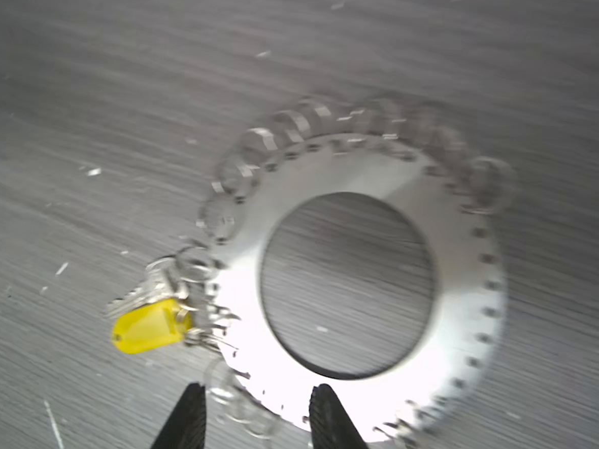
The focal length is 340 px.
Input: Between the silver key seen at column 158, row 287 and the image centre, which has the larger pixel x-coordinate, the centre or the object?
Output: the centre
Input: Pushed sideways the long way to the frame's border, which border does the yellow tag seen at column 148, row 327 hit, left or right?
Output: right
